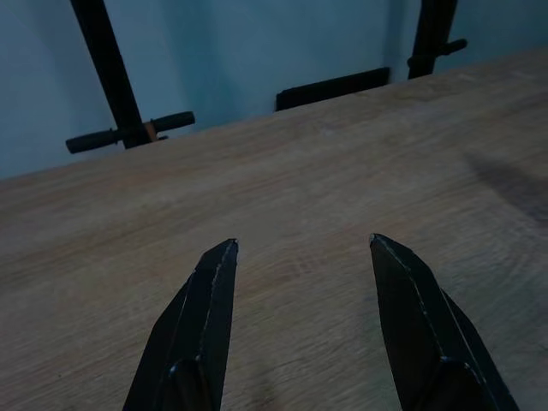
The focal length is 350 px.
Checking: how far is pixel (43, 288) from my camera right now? Pixel (43, 288) lies at roughly 23.8 centimeters from the camera.
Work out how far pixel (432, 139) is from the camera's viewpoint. Pixel (432, 139) appears at a camera distance of 38.8 centimeters.
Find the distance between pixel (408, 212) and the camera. The distance between the lens and pixel (408, 212) is 29.3 centimeters.
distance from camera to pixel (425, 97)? The camera sees pixel (425, 97) at a depth of 47.7 centimeters.
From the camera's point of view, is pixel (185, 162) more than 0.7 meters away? No.
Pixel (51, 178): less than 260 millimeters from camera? No.
